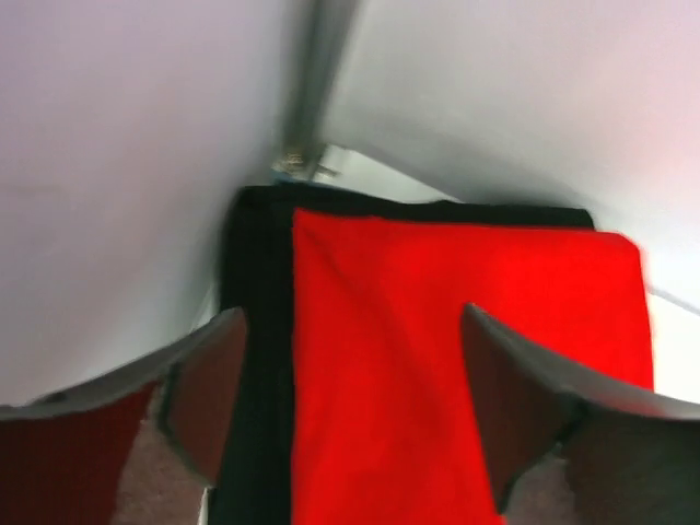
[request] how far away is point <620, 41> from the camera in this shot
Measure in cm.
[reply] ~17.5 cm.
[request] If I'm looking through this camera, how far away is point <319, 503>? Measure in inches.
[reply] ~8.0 in.
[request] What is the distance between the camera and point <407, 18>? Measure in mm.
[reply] ~204 mm.
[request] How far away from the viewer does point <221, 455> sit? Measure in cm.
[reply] ~12.2 cm.
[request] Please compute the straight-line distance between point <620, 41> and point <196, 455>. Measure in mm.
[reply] ~215 mm.
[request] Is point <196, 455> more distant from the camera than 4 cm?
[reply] Yes.
